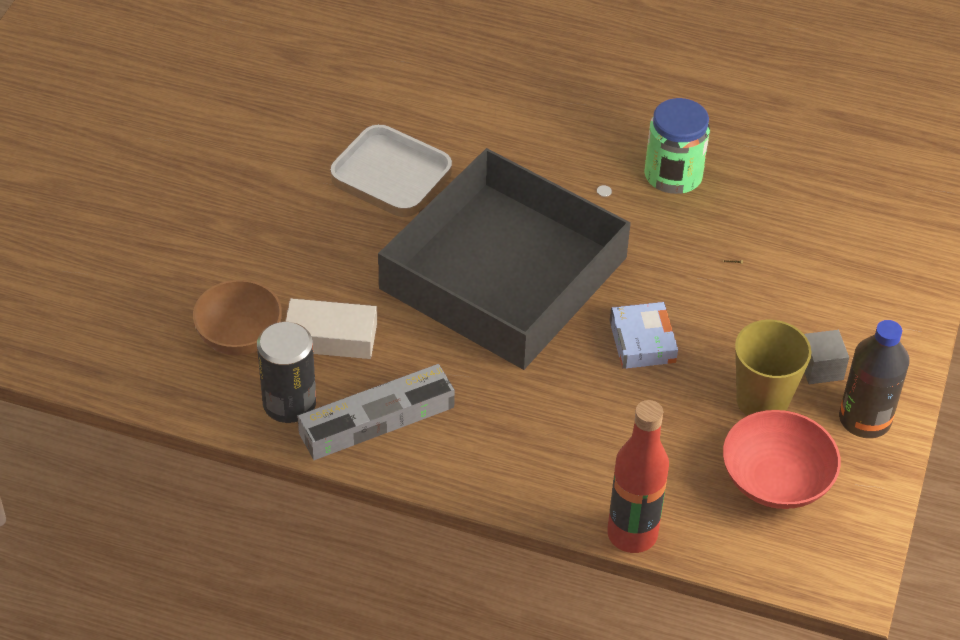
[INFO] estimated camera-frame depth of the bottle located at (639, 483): 226 cm
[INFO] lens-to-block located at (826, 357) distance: 250 cm
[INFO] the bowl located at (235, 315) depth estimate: 258 cm
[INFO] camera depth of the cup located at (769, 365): 251 cm
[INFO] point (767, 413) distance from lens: 245 cm
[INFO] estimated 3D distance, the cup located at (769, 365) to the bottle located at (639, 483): 34 cm
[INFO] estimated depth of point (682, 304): 262 cm
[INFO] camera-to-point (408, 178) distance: 275 cm
